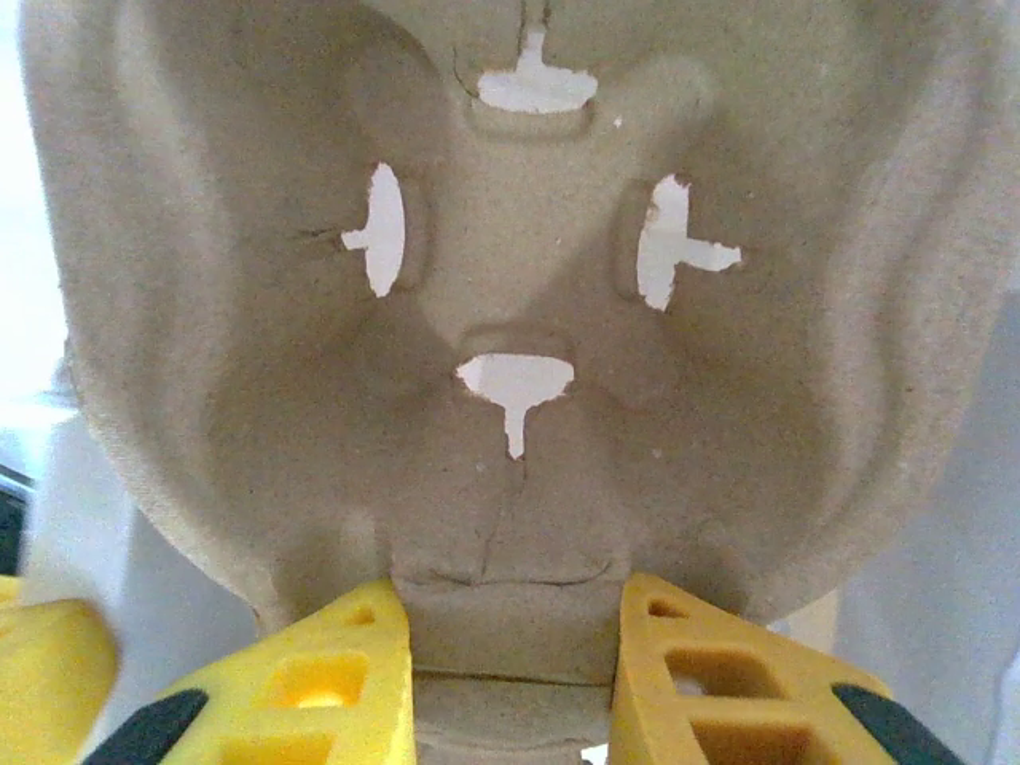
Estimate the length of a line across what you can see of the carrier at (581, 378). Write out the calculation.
Physical size: about 10.4 cm
Edge pixels: (75, 378), (968, 378)
Size in the image = 968 - 75 = 893 px
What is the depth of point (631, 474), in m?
0.103
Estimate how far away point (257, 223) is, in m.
0.084
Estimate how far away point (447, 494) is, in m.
0.098
